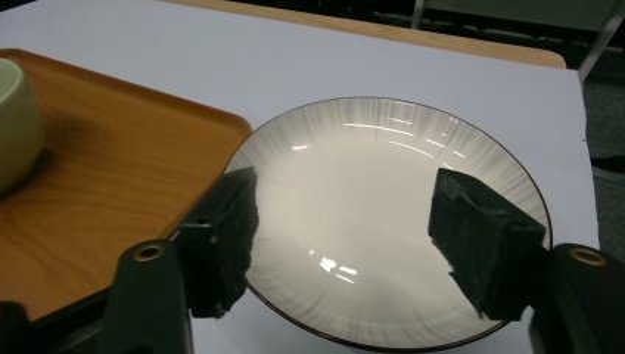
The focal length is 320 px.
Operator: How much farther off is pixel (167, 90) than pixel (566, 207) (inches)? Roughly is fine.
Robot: 5
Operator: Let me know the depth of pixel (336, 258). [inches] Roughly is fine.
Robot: 7
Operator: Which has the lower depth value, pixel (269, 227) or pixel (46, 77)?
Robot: pixel (269, 227)
